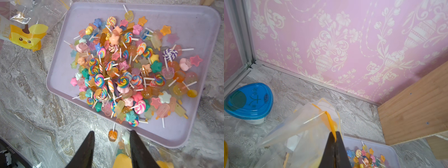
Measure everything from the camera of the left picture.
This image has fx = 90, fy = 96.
> So how much further back is the point at 54,129 than the point at 188,122, then? Measure in centimetres.
~10.1 cm
> So how much further back is the point at 12,16 than the candies seen at 122,72, then? Measure in centimetres.
~7.1 cm
> Estimate the distance from the camera to the lilac tray seen at 194,21. Measure in centimetres.
~19.7 cm
> How far is the candies seen at 122,72 located from the lilac tray seen at 194,21? Measure in centimetres.
~18.4 cm
